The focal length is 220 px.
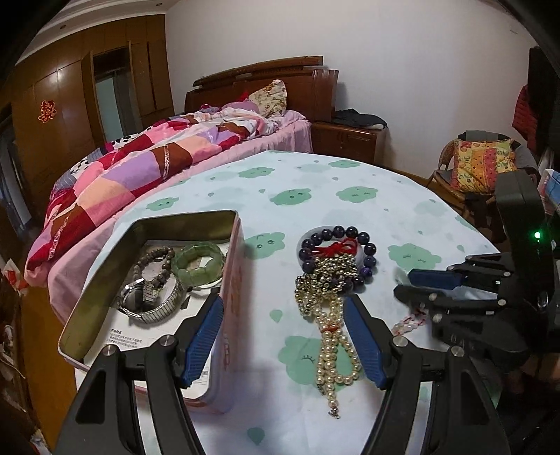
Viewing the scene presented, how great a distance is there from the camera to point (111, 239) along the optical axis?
0.276 metres

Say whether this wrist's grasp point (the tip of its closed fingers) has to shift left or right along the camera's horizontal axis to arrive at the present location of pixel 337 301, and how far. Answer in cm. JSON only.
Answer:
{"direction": "right", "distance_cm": 4.8}

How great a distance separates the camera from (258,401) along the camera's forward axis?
4.72 inches

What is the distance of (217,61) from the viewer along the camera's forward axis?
184.9 cm

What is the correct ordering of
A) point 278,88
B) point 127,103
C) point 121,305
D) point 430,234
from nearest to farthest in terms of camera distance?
1. point 121,305
2. point 430,234
3. point 278,88
4. point 127,103

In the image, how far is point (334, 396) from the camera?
0.119 m

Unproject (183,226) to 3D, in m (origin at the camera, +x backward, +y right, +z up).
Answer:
(-0.246, -0.121, 0.019)

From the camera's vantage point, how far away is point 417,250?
222mm

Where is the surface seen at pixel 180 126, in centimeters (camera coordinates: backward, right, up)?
(-115.1, -66.8, 75.5)

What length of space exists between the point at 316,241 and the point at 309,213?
82 mm

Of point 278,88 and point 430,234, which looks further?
point 278,88

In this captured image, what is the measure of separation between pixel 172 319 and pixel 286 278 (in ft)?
0.388

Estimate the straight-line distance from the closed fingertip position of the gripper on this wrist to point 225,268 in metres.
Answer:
0.055

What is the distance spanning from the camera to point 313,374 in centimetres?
13.7

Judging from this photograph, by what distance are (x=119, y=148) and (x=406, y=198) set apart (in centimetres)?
132.5

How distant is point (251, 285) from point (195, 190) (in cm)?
25.2

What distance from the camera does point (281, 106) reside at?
149.7cm

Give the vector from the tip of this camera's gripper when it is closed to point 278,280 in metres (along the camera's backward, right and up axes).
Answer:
(-0.080, -0.003, -0.004)

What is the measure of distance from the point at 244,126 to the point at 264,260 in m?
1.235

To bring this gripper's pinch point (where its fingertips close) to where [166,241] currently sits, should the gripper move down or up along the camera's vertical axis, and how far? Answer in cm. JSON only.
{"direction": "up", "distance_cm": 3.5}

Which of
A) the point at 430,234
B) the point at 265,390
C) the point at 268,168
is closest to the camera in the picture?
the point at 265,390

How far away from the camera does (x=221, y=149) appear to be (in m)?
1.044

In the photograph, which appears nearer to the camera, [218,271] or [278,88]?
[218,271]

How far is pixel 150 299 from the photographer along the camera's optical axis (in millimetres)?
174

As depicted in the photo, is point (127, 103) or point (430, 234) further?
point (127, 103)

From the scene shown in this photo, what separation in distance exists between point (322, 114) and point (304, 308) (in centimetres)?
173.4

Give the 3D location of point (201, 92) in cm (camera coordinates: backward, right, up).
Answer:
(-204.9, -99.7, 183.1)
